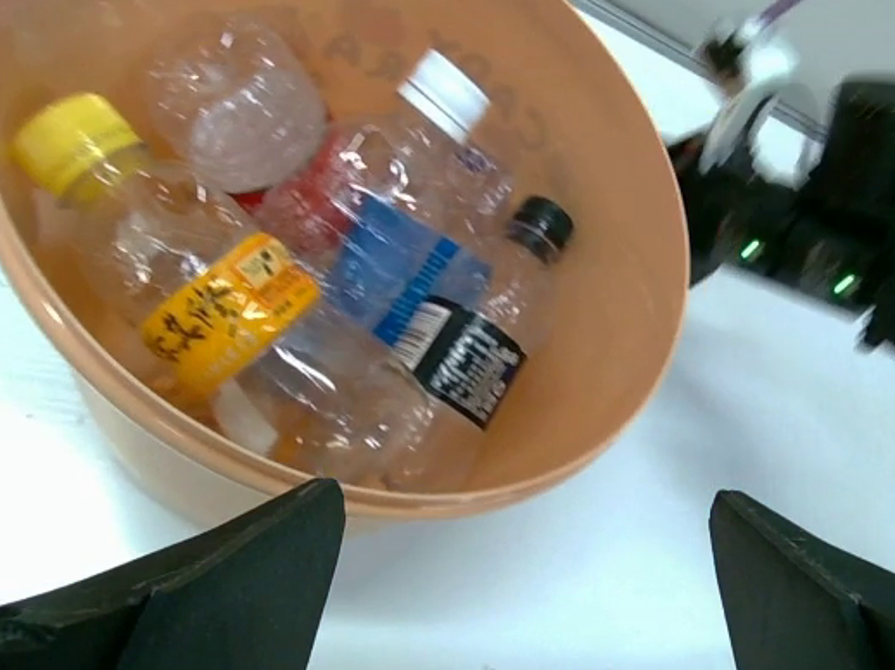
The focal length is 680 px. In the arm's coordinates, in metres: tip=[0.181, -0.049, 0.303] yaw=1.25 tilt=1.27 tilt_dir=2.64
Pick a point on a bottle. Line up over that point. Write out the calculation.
Bottle: pixel (237, 107)
Spot straight below the gripper: (280, 591)
Error right in the image ≈ -0.071 m
Error up in the image ≈ 0.166 m
Image right, in the arm's axes = (cos(yaw), sin(yaw)) = (cos(1.25), sin(1.25)) = (0.315, 0.949)
Image up, in the arm's axes = (-sin(yaw), cos(yaw)) = (-0.949, 0.315)
Move = error right × image right + error up × image up = -0.071 × (0.315, 0.949) + 0.166 × (-0.949, 0.315) = (-0.180, -0.015) m
New position = tip + move = (0.181, -0.049) + (-0.180, -0.015) = (0.001, -0.064) m
Length of the move = √((-0.180)² + (-0.015)²) = 0.181 m
Lined up before the move (within 0.02 m)? 0.181 ≥ 0.02, so no
